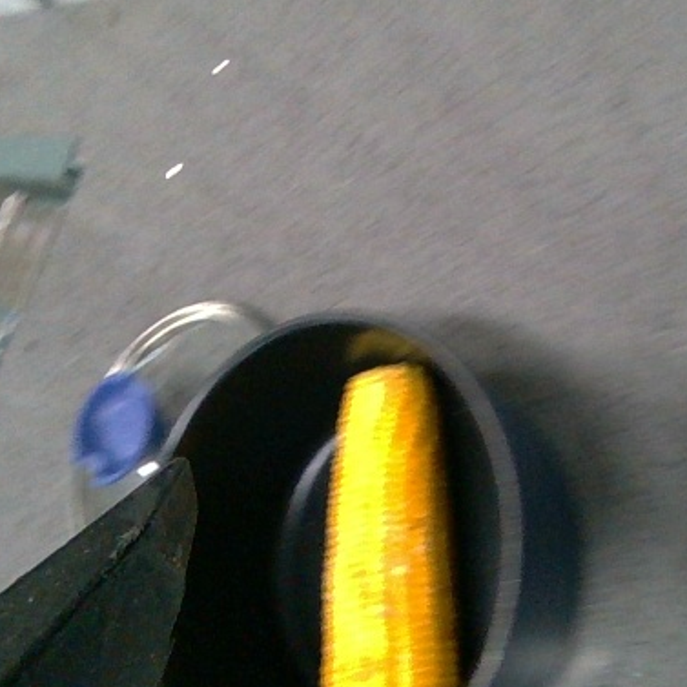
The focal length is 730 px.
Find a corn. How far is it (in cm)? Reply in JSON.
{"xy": [390, 651], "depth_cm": 26.2}
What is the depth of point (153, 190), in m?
0.545
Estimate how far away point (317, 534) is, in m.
0.350
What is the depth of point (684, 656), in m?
0.267
